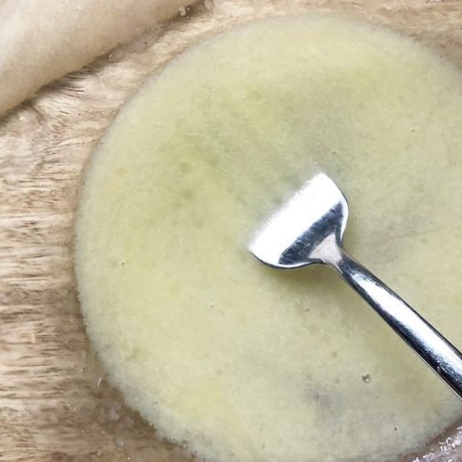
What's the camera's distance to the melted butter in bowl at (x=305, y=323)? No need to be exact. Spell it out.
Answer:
Thirty-four centimetres
